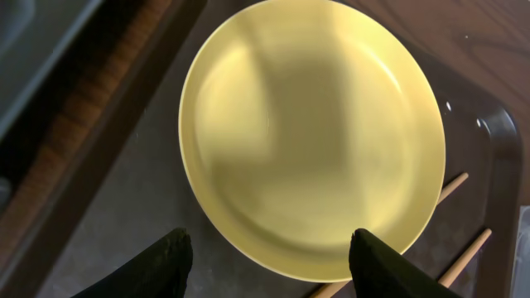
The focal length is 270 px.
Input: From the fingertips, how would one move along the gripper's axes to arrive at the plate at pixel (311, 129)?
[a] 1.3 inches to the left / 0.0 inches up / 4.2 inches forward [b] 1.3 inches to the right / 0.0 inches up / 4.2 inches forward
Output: b
